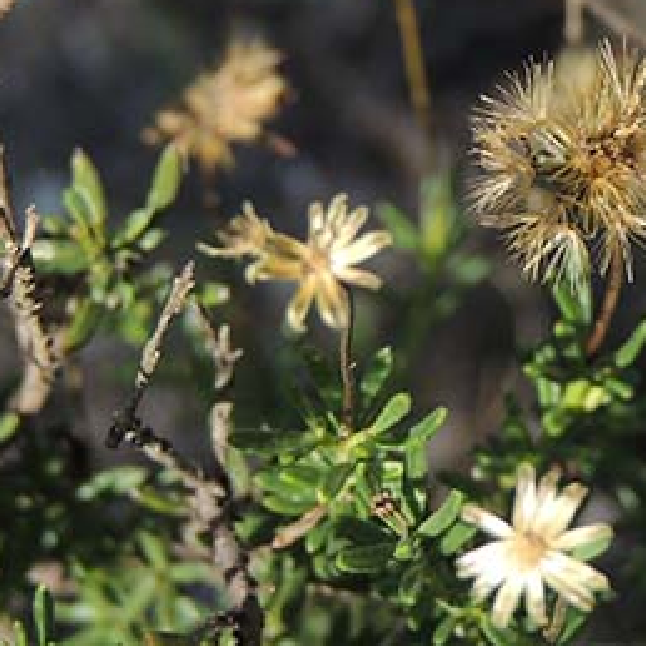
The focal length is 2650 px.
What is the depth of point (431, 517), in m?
0.24
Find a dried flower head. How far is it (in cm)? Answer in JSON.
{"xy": [582, 161], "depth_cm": 23.8}
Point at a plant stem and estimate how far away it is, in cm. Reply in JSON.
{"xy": [409, 38], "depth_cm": 31.0}
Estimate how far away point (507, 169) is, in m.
0.24
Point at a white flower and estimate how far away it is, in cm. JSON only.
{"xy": [534, 552], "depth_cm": 23.6}
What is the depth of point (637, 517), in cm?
28.2
